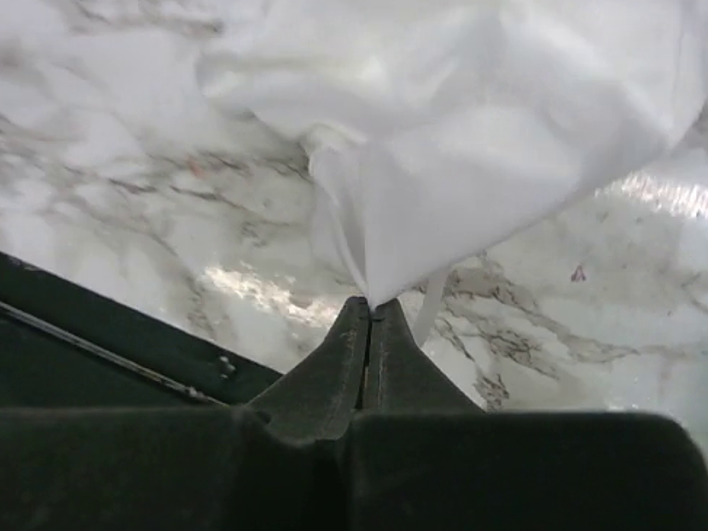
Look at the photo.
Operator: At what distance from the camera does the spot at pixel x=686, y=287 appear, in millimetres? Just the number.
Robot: 268
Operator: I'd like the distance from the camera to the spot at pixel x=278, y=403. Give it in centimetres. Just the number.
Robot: 8.4
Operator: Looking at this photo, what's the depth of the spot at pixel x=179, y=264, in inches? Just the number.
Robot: 13.3
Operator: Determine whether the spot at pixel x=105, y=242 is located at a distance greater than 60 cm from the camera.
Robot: No.
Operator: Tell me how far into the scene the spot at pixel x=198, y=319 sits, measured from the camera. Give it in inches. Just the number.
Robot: 13.3
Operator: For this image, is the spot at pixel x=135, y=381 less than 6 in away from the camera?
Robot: No.
